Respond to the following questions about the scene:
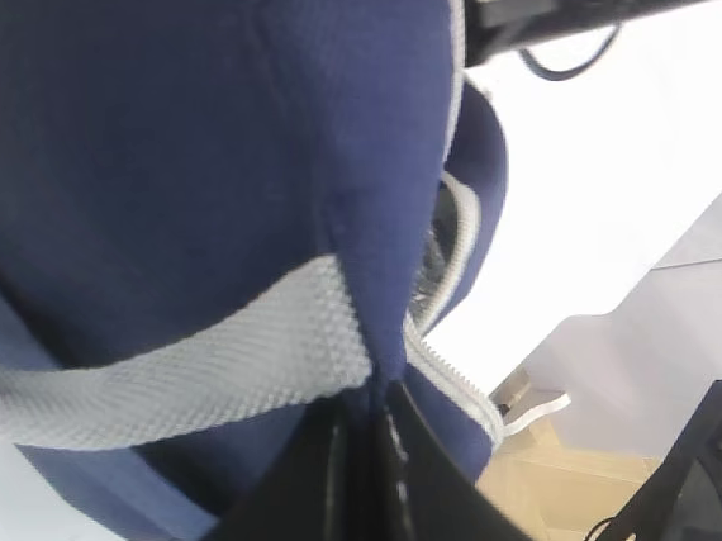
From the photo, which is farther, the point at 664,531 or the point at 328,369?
the point at 664,531

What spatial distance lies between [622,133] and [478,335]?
0.247 meters

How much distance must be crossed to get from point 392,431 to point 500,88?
1.325 ft

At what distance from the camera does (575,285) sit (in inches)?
18.81

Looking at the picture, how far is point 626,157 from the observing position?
0.535 metres

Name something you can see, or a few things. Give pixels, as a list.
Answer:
- grey webbing handle [170, 371]

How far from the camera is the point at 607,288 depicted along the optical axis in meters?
0.498

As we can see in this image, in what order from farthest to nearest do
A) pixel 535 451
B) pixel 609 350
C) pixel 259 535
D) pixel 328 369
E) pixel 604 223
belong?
pixel 535 451
pixel 609 350
pixel 604 223
pixel 328 369
pixel 259 535

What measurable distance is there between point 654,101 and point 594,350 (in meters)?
0.746

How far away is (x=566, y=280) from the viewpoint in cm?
47.3

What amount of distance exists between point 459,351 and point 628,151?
26.4 cm

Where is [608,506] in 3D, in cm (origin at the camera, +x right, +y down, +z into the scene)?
(62.9, 59.9, 162.0)

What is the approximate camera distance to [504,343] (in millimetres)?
427

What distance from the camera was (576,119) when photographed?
1.649ft

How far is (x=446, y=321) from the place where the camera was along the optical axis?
399 millimetres

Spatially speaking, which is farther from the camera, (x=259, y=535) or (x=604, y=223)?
(x=604, y=223)

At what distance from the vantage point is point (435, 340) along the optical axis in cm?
39.1

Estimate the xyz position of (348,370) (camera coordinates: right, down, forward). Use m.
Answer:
(-0.002, 0.016, 0.098)
